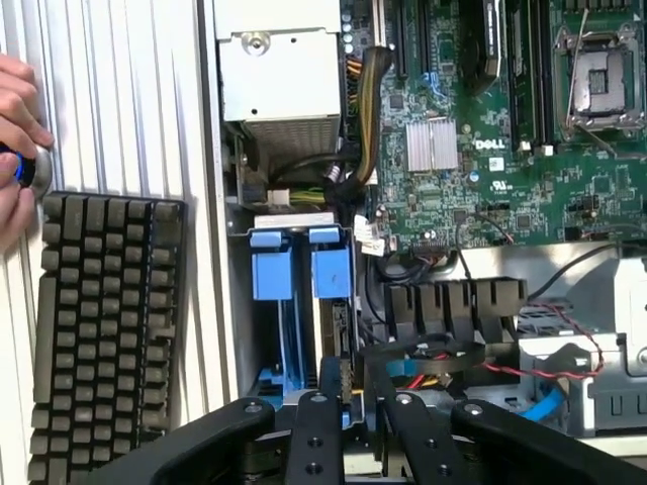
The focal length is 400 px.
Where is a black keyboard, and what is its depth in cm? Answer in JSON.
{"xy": [113, 253], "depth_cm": 35.1}
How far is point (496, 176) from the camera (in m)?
0.360
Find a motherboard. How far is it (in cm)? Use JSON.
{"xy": [513, 100], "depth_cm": 35.3}
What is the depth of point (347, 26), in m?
0.350
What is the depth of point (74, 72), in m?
0.379
